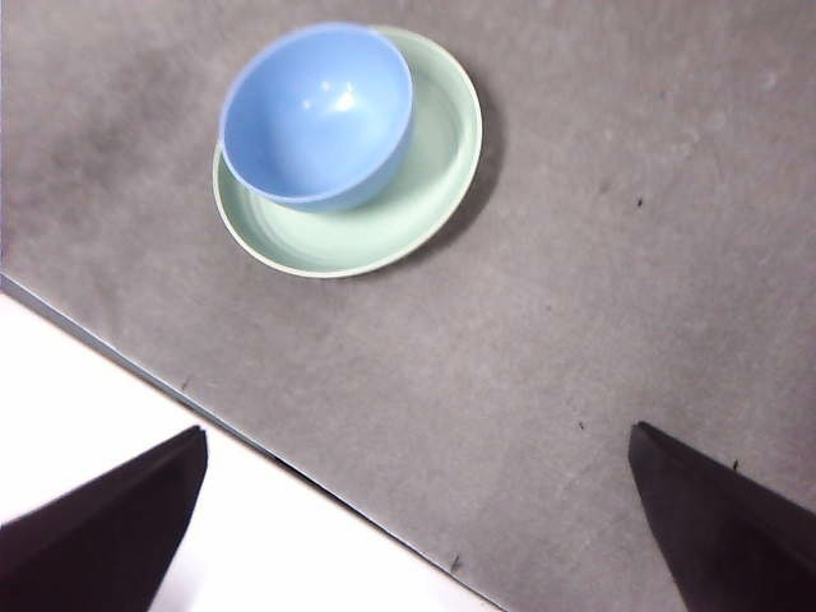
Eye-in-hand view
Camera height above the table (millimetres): 353
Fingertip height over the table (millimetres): 230
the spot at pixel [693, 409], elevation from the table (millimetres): 0
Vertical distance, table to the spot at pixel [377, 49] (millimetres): 55
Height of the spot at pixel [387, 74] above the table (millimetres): 41
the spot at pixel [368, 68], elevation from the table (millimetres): 39
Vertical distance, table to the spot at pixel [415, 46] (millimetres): 26
